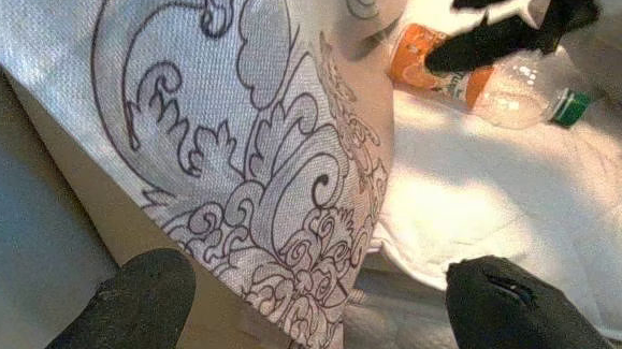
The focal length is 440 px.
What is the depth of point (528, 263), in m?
0.366
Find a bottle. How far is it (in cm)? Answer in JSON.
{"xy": [516, 92], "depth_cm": 45.1}
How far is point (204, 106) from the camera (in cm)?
17.8
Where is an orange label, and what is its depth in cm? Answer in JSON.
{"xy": [420, 41], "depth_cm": 41.7}
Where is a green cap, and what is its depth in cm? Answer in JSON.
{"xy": [573, 103], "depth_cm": 40.5}
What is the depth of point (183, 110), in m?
0.171
